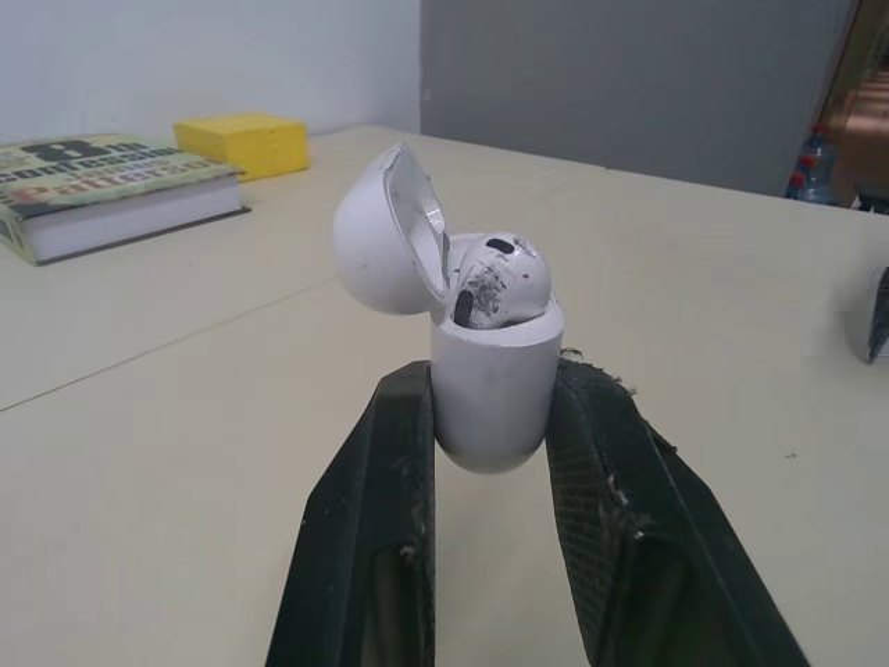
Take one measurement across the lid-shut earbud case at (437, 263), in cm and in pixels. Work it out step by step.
Actual span ≈ 4.7 cm
Edge pixels: (375, 161), (542, 435)
Span in the image = √((542 − 375)² + (435 − 161)²) = 321 px
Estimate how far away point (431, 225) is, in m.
0.081
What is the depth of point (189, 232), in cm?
43.7
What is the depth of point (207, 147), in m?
0.557
